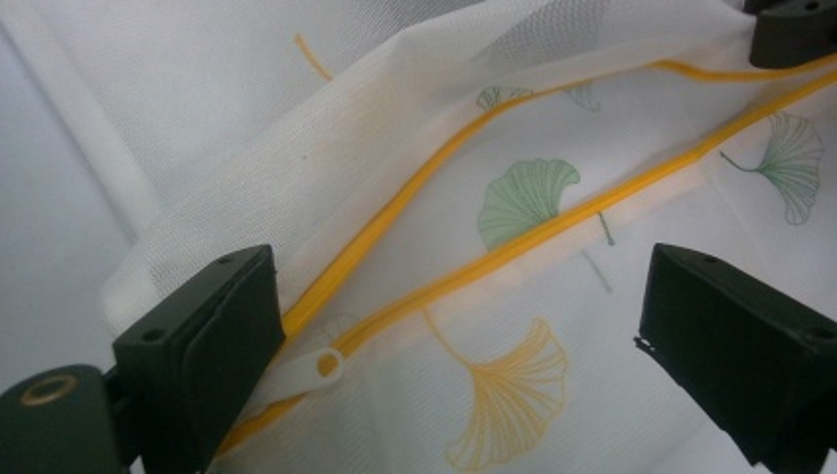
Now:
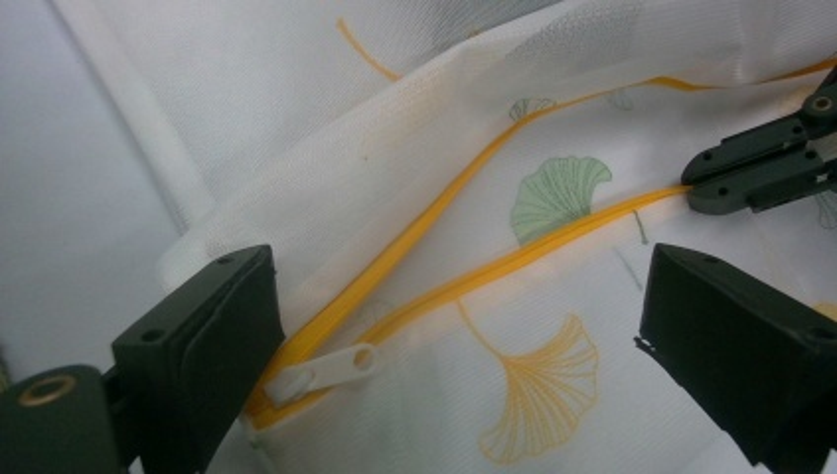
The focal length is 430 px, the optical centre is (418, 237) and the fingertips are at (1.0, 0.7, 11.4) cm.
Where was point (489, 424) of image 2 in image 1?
[456, 433]
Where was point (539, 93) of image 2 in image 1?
[509, 81]
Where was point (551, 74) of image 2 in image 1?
[515, 61]
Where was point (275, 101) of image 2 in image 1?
[228, 113]
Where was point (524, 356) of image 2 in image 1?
[491, 363]
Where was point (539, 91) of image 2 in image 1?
[507, 79]
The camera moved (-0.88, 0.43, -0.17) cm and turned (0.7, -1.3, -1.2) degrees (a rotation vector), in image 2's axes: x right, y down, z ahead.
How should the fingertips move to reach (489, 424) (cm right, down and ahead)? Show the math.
Match in image 1: (456, 433)
Lens distortion: small
With the camera's turn undone = (456, 433) rotated by (-0.7, 1.3, 1.2) degrees = (462, 441)
Parallax in x = 462 - 489 = -27 px
Pixels from centre = 462 - 418 = 44 px
Depth = (focal length * move right - pixels from centre * move ahead) / parallax = (430 * (-0.88) - 44 * (-0.17)) / (-27) = (-378.4 - (-7.48)) / (-27) = -370.92 / (-27) = 13.7 cm
Right of the camera = (x - centre x) * depth / focal length = (489 - 418) * 13.7 / 430 = 2.3 cm
Down from the camera = (y - centre y) * depth / focal length = (424 - 237) * 13.7 / 430 = 6.0 cm
From the fingertips = (right, down, depth) - fingertips = (2.3, 6.0, 13.7) - (1.0, 0.7, 11.4) = (1.3, 5.3, 2.3) cm
Between the fingers? no
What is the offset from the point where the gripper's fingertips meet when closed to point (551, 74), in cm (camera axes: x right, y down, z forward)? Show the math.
Match in image 1: (515, 61)
Lens distortion: small
With the camera's turn undone = (515, 61) rotated by (-0.7, 1.3, 1.2) degrees = (528, 68)
Parallax in x = 528 - 551 = -23 px
Pixels from centre = 528 - 418 = 110 px
Depth = (focal length * move right - pixels from centre * move ahead) / parallax = (430 * (-0.88) - 110 * (-0.17)) / (-23) = (-378.4 - (-18.7)) / (-23) = -359.7 / (-23) = 15.6 cm
Right of the camera = (x - centre x) * depth / focal length = (551 - 418) * 15.6 / 430 = 4.8 cm
Down from the camera = (y - centre y) * depth / focal length = (74 - 237) * 15.6 / 430 = -5.9 cm
From the fingertips = (right, down, depth) - fingertips = (4.8, -5.9, 15.6) - (1.0, 0.7, 11.4) = (3.8, -6.6, 4.2) cm
Between the fingers? no
